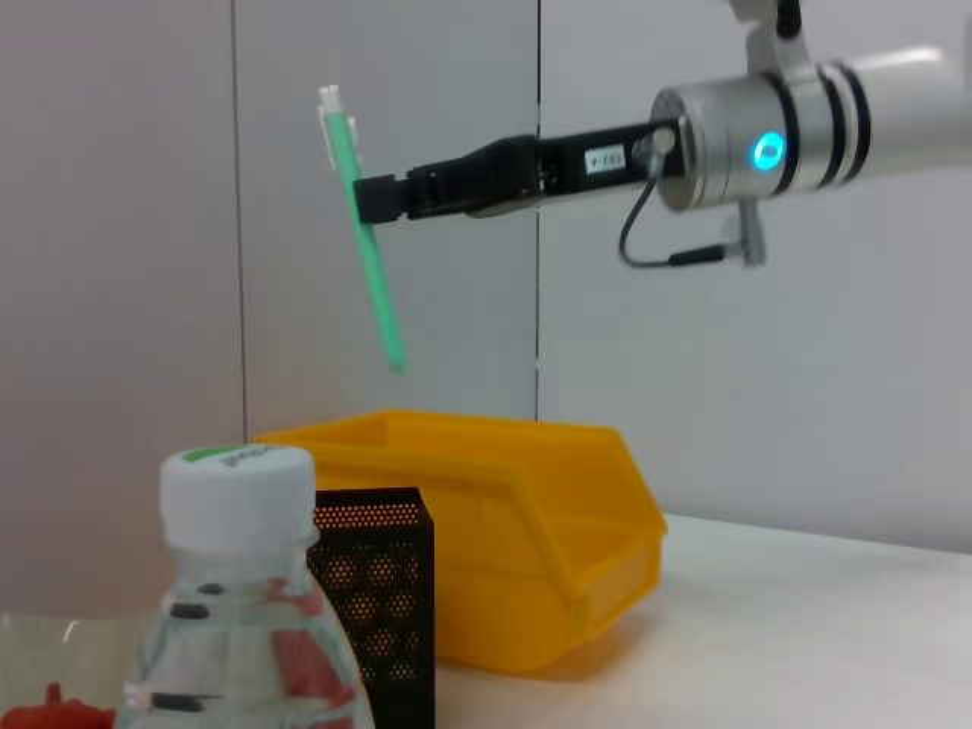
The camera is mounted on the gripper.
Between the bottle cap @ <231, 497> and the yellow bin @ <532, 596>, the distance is 321 millimeters.
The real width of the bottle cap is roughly 31 millimeters.
